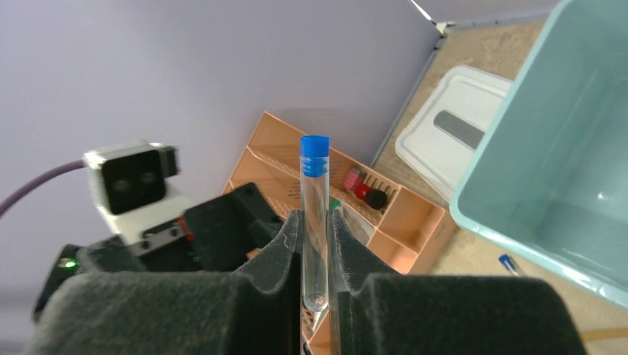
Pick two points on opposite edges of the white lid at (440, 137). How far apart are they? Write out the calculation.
True size ≈ 21.8 cm
Edges: (420, 174), (478, 69)
Apparent size = √((478 - 420)² + (174 - 69)²) = 120 px
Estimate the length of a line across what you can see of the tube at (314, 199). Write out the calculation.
True size ≈ 7.1 cm
Edges: (314, 135), (314, 311)
Apparent size = 311 - 135 = 176 px
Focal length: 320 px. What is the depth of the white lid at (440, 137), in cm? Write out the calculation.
Depth = focal length × true size / apparent size = 320 × 21.8 / 120 = 58.1 cm
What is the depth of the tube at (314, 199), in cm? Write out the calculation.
Depth = focal length × true size / apparent size = 320 × 7.1 / 176 = 12.9 cm
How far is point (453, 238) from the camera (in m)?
0.512
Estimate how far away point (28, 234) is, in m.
0.550
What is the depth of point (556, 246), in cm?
39.1
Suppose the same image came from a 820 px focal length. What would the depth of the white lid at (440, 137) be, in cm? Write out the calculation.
Depth = focal length × true size / apparent size = 820 × 21.8 / 120 = 149.0 cm
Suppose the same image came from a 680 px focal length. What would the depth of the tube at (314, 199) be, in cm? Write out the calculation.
Depth = focal length × true size / apparent size = 680 × 7.1 / 176 = 27.4 cm
